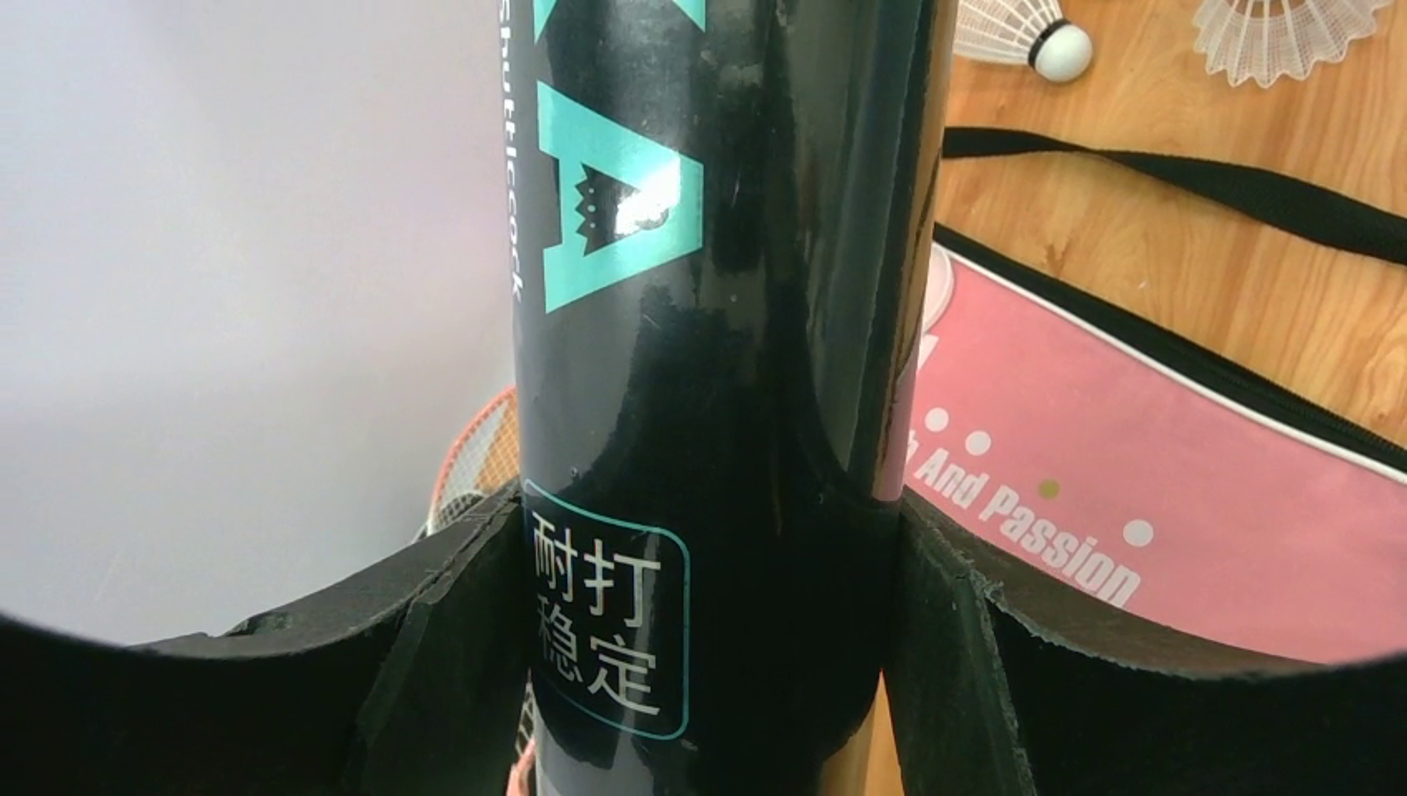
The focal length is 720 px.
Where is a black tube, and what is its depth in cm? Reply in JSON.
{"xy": [720, 125], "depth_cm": 8.2}
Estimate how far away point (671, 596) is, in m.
0.095
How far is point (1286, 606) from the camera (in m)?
0.227
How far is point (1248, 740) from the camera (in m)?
0.047
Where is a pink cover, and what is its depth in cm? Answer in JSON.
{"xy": [1198, 514], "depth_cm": 25.5}
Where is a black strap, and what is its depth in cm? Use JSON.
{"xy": [1301, 208], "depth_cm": 27.7}
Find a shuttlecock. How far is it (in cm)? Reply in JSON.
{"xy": [1263, 37], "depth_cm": 30.6}
